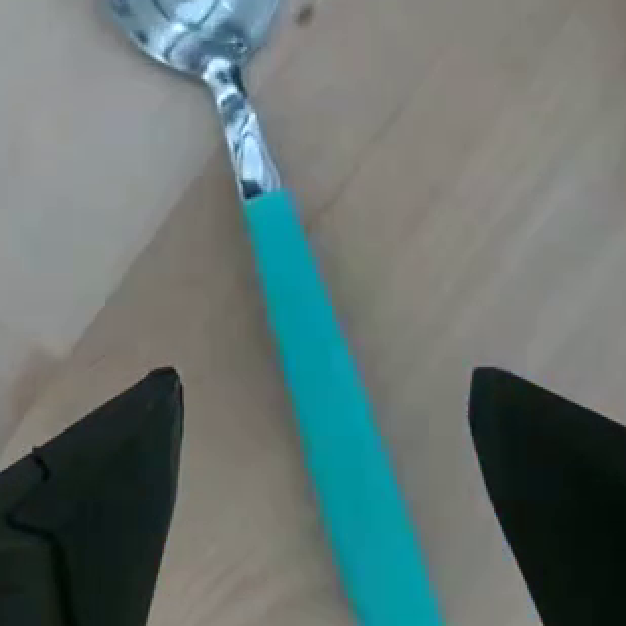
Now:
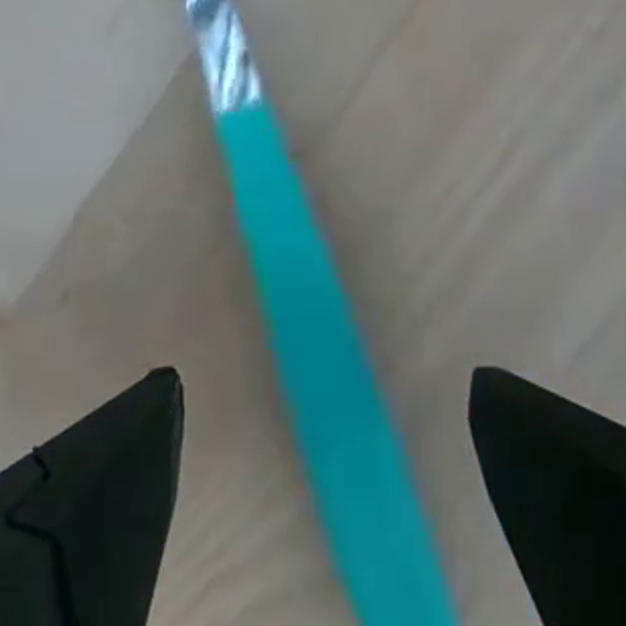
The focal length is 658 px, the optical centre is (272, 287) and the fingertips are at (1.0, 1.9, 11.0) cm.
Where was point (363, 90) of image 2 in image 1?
[359, 174]
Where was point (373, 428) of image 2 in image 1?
[370, 451]
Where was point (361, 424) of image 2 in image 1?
[359, 448]
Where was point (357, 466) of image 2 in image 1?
[356, 485]
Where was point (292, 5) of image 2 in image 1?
[300, 107]
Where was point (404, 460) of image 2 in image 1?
[396, 478]
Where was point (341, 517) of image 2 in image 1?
[343, 530]
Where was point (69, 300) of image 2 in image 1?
[110, 355]
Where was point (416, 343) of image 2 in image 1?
[403, 380]
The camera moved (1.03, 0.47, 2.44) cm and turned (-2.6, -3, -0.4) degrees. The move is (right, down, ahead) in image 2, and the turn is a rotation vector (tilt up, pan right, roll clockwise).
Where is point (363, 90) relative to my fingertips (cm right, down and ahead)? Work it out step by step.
Match in image 1: (359, 174)
Lens distortion: small
Without the rotation = (359, 174) rotated by (2.6, 3, 0.4) degrees = (396, 143)
Disparity in y = 143 − 90 = 53 px
Pixels from centre = 143 − 287 = -144 px
Depth = (focal length × move down − pixels from centre × move ahead) / disparity = (658 × 0.47 − (-144) × 2.44) / 53 = (309.26 − (-351.36)) / 53 = 660.62 / 53 = 12.5 cm
Right of the camera = (x − centre x) × depth / focal length = (363 − 272) × 12.5 / 658 = 1.7 cm
Down from the camera = (y − centre y) × depth / focal length = (90 − 287) × 12.5 / 658 = -3.7 cm
Offset = (right, down, depth) − fingertips = (1.7, -3.7, 12.5) − (1.0, 1.9, 11.0) = (0.7, -5.6, 1.5) cm
Is that point where the fingertips would close? no
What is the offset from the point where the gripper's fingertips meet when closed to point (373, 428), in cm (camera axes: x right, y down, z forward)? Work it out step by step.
Match in image 1: (370, 451)
Lens distortion: small
Without the rotation = (370, 451) rotated by (2.6, 3, 0.4) degrees = (403, 422)
Disparity in x = 403 − 373 = 30 px
Pixels from centre = 403 − 272 = 131 px
Depth = (focal length × move right − pixels from centre × move ahead) / disparity = (658 × 1.03 − 131 × 2.44) / 30 = (677.74 − 319.64) / 30 = 358.1 / 30 = 11.9 cm
Right of the camera = (x − centre x) × depth / focal length = (373 − 272) × 11.9 / 658 = 1.8 cm
Down from the camera = (y − centre y) × depth / focal length = (428 − 287) × 11.9 / 658 = 2.6 cm
Offset = (right, down, depth) − fingertips = (1.8, 2.6, 11.9) − (1.0, 1.9, 11.0) = (0.8, 0.7, 0.9) cm
Is that point where the fingertips would close? maybe
